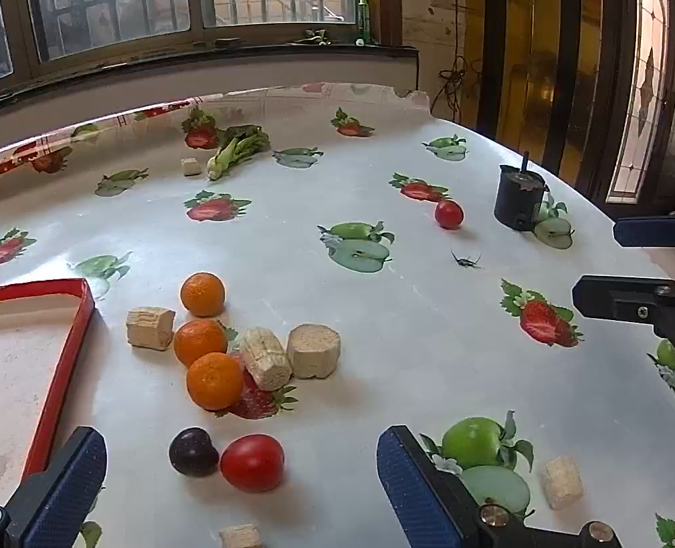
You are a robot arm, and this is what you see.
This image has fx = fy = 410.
<question>depth of the spot at (261, 295)
Report lengths in millimetres.</question>
<answer>338 mm</answer>
<question>Depth of the spot at (252, 303) from the viewer (millimetres)?</question>
<answer>330 mm</answer>
<question>How far from the camera would you say the spot at (308, 334) is (millimetres)?</question>
<answer>269 mm</answer>
<question>What's the depth of the spot at (471, 188) in this frame (millimetres)?</question>
<answer>560 mm</answer>
<question>Find which of the spot at (551, 178) and the spot at (270, 449) lies farther from the camera.</question>
<answer>the spot at (551, 178)</answer>
<question>The spot at (475, 6): less than 900 mm from camera? Yes or no?</question>
<answer>no</answer>
